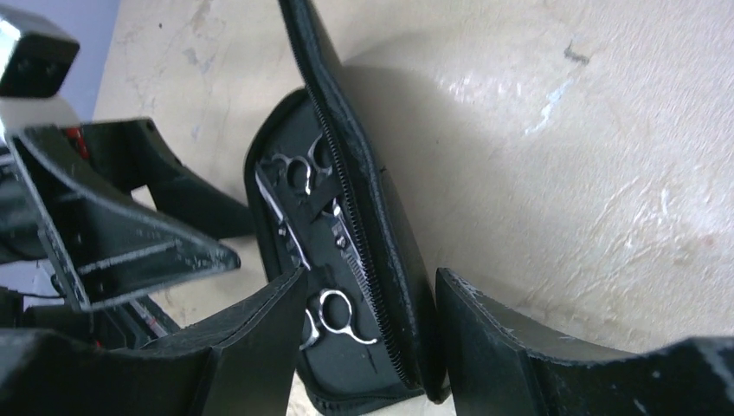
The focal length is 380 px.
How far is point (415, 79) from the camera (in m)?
0.224
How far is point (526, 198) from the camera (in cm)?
17.7
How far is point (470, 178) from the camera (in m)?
0.195
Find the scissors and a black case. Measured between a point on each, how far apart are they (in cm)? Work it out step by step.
Scissors: at (330, 292), depth ≈ 22.9 cm
Black case: at (360, 377), depth ≈ 21.5 cm
Gap in the image plane ≈ 4.9 cm
Depth gap = 22.9 − 21.5 = 1.4 cm
Total distance = √(gap in the image plane² + depth gap²) = √(4.9² + 1.4²) = 5.1 cm
